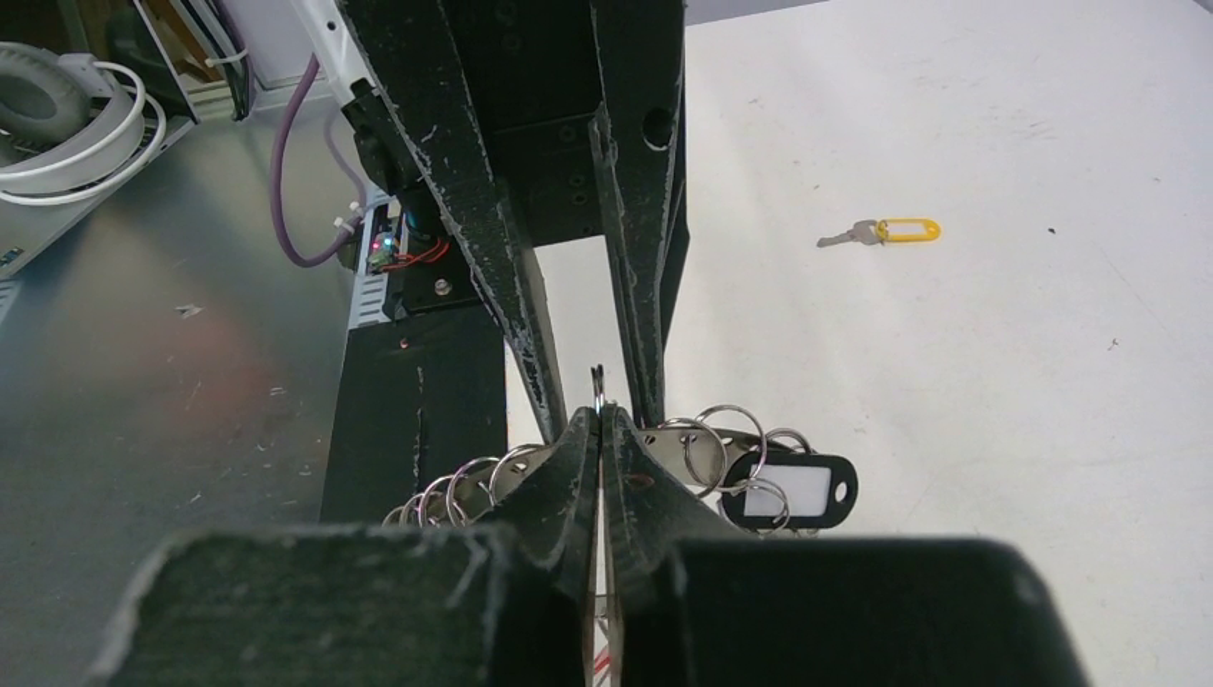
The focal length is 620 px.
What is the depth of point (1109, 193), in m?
0.475
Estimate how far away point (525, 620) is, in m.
0.041
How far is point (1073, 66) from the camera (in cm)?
56.9
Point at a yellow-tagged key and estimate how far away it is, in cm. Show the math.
Pixel: (929, 235)
Endpoints: (876, 229), (940, 229)
Apparent size = 940 - 876 = 64 px
Real size ≈ 4.9 cm
Depth = focal length * real size / apparent size = 620 * 4.9 / 64 = 47.5 cm
